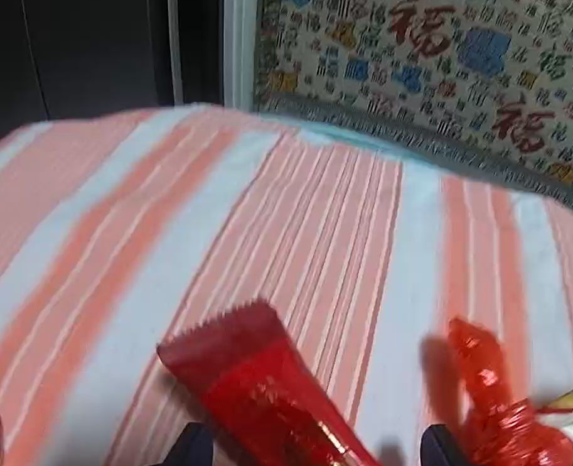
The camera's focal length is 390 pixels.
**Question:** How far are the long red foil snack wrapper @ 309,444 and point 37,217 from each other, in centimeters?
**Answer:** 19 centimeters.

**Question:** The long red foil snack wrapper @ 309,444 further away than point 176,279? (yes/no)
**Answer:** No.

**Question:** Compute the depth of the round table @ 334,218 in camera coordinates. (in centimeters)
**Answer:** 20 centimeters.

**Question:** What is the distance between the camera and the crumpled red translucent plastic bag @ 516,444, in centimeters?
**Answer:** 9 centimeters.

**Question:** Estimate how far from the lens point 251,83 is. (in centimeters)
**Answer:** 79 centimeters.

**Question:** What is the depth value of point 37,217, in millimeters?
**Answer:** 191 millimeters.

